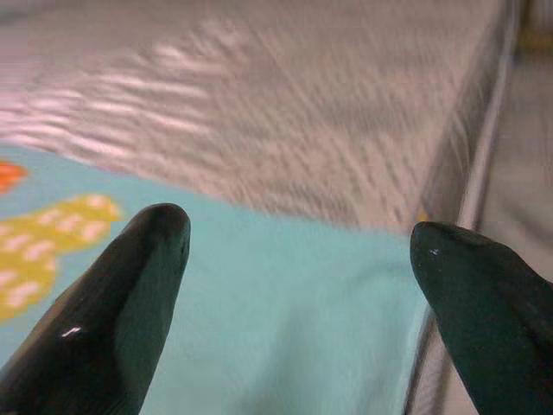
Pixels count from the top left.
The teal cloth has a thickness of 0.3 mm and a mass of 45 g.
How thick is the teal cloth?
The teal cloth is 0.3 mm thick.
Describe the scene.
Two dark, shiny gripper fingers reach in from the lower corners over a teal cloth with yellow and orange decoration. Behind it is a greyish, rippled surface with a raised edge running along the right.
the depth at the teal cloth @ (285, 321)? Measure in centimeters.
19.0cm from the camera.
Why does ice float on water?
Ice floats because it is less dense than liquid water.
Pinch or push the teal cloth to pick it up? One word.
Pinch
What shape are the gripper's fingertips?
The gripper's fingertips are rounded.
What is the depth value of the point at (319, 312)? Measure in centimeters.
About 19.0cm from the camera.
